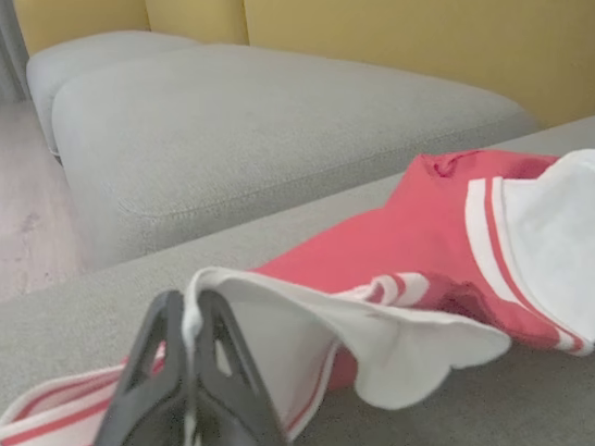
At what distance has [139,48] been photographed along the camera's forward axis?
1.657 m

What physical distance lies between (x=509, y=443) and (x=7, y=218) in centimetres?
155.3

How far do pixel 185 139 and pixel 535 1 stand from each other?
1.554 ft

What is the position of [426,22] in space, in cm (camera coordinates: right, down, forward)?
(20.0, -31.9, 92.9)

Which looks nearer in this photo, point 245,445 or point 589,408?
point 245,445

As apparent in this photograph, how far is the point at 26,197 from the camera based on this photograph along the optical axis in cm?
157.8

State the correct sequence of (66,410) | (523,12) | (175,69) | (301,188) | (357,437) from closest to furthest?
(66,410), (357,437), (301,188), (523,12), (175,69)

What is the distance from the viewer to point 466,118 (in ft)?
2.270

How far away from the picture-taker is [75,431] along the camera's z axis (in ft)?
0.568

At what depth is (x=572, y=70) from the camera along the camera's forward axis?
740mm

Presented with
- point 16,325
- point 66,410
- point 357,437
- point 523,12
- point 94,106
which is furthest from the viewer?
point 94,106

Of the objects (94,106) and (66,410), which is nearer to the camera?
(66,410)

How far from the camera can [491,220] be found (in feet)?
0.919

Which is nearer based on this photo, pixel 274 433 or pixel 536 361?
pixel 274 433

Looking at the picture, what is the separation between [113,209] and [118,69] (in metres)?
0.752

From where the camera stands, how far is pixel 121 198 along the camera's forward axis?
591mm

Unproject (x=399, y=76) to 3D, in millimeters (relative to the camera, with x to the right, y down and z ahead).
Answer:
(144, -214, 845)

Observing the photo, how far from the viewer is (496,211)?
11.19 inches

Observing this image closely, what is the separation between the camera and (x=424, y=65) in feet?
3.129

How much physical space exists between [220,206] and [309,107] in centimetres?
22.1

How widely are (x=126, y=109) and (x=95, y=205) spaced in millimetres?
254

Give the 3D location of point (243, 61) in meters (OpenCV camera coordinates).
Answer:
(-0.114, -0.330, 1.113)

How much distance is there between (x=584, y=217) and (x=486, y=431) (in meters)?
0.125
